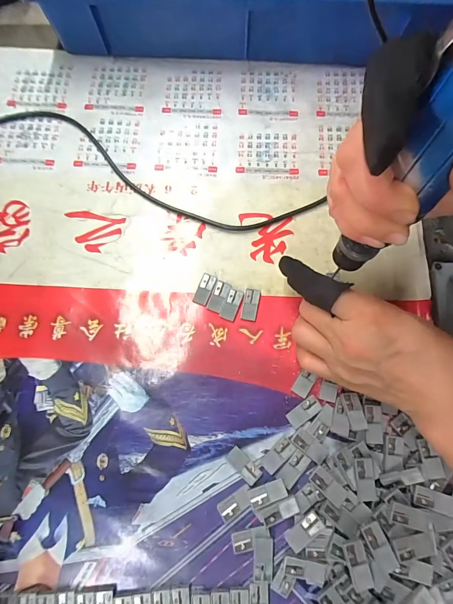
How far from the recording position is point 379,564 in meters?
0.224

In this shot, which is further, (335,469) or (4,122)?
(4,122)

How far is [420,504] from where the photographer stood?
238 millimetres

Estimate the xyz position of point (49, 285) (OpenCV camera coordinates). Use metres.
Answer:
(-0.159, -0.015, 0.299)

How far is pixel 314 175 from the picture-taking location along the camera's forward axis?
331mm

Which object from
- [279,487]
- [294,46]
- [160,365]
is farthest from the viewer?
[294,46]

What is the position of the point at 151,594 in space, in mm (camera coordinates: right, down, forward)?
(-53, 206, 236)

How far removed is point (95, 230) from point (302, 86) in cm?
26.8

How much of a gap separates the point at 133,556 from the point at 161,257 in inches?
9.25

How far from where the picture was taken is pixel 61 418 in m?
0.270

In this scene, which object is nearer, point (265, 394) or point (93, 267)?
point (265, 394)

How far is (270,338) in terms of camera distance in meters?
0.286

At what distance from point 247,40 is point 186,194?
0.570 ft

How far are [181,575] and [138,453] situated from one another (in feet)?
0.288

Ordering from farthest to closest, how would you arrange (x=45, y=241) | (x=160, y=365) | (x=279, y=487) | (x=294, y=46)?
1. (x=294, y=46)
2. (x=45, y=241)
3. (x=160, y=365)
4. (x=279, y=487)

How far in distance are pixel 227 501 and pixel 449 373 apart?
0.179 metres

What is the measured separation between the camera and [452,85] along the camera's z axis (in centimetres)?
12.6

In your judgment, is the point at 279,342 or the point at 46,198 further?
the point at 46,198

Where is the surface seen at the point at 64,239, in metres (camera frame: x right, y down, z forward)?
(-0.151, -0.058, 0.313)

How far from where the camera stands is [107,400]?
27.4cm

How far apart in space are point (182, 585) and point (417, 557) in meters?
0.163

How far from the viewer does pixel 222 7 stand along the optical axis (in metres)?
0.305

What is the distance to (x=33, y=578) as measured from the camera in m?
0.239
